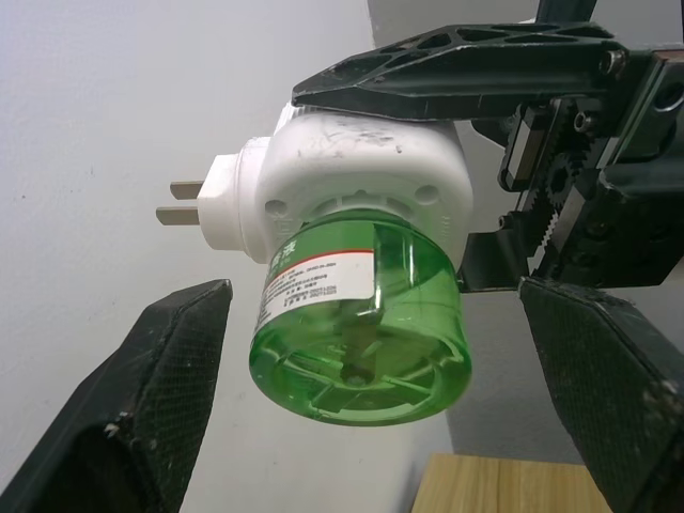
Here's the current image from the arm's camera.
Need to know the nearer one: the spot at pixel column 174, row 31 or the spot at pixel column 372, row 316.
spot at pixel column 372, row 316

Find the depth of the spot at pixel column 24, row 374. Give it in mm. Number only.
164

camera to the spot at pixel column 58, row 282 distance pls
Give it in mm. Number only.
183

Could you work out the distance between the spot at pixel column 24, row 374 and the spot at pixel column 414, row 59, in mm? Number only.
182

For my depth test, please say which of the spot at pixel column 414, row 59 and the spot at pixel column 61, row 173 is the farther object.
spot at pixel column 61, row 173

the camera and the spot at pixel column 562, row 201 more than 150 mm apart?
no

